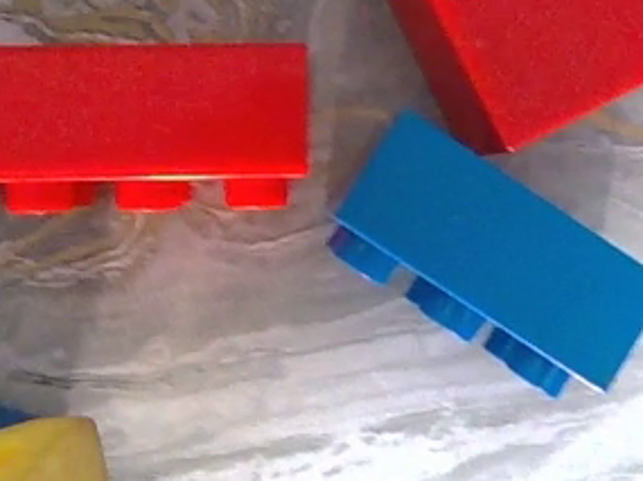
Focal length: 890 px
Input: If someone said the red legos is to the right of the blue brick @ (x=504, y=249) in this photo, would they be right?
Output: no
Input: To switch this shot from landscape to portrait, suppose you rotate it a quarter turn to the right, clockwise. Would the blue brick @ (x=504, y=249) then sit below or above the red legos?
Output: below
